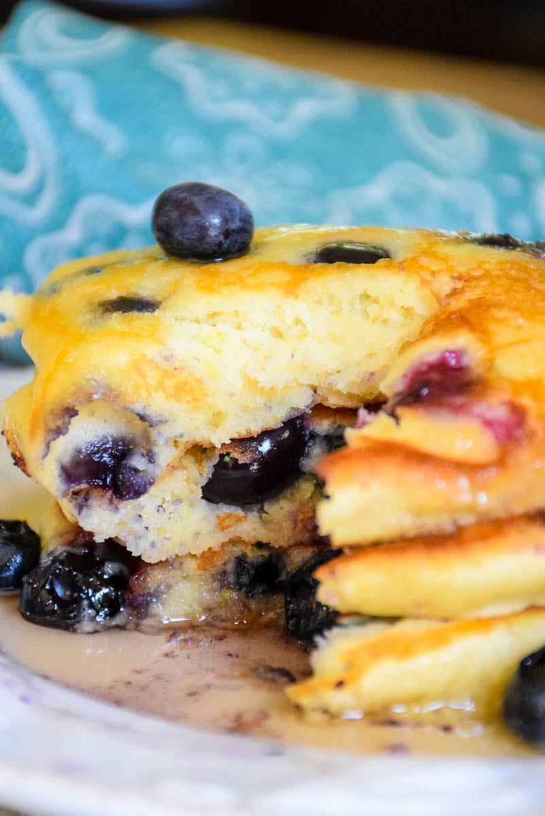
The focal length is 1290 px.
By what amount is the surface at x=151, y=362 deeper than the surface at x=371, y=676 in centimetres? 2.3 centimetres.
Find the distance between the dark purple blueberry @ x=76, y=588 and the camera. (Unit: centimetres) 16.6 centimetres.
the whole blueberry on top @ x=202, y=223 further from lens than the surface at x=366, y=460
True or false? True.
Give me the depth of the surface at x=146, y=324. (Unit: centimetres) 16.7 centimetres.
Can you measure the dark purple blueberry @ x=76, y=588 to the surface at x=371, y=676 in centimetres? 4.4 centimetres.
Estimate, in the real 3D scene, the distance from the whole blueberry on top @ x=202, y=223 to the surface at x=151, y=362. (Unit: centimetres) 2.4 centimetres.
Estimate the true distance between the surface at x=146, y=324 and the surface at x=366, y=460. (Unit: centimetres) 4.0 centimetres.
